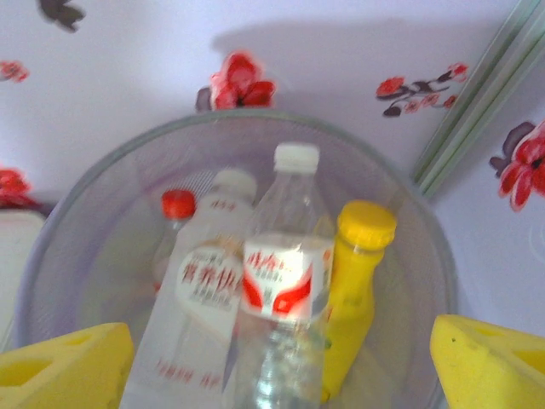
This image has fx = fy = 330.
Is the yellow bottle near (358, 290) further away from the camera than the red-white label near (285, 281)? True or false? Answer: True
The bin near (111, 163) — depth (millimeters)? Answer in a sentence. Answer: The estimated depth of the bin near (111, 163) from the camera is 240 millimeters.
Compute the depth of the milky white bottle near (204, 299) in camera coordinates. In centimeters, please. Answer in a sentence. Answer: The distance from the camera to the milky white bottle near (204, 299) is 23.3 centimeters.
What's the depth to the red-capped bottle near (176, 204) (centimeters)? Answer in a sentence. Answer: In this image, the depth of the red-capped bottle near (176, 204) is roughly 29.3 centimeters.
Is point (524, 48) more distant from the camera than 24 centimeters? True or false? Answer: True
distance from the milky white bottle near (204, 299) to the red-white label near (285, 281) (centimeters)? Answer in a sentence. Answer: The actual distance between the milky white bottle near (204, 299) and the red-white label near (285, 281) is close to 6.1 centimeters.
